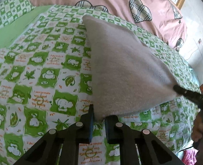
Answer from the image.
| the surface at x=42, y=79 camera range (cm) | 13 |
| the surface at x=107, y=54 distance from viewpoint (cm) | 14 |
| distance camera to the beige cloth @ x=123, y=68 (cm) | 14 |
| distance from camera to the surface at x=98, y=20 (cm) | 23 |
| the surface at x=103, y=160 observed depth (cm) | 9 |
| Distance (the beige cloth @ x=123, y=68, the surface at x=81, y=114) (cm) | 10 |
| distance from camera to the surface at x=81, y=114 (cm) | 13 |
